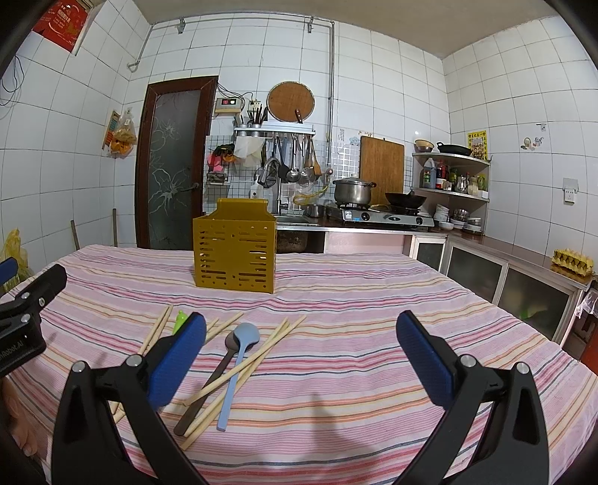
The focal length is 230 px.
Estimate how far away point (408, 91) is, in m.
1.665
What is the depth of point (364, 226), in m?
1.294
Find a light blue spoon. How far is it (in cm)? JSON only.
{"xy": [246, 332], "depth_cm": 26.6}
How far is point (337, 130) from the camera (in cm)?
166.1
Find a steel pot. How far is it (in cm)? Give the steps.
Location: (350, 191)
Edge pixels: (353, 203), (355, 177)
Apparent size = √((355 - 353)² + (203 - 177)²) = 26 px
Real size ≈ 16.4 cm
Depth = focal length · real size / apparent size = 230 · 16.4 / 26 = 145.1 cm
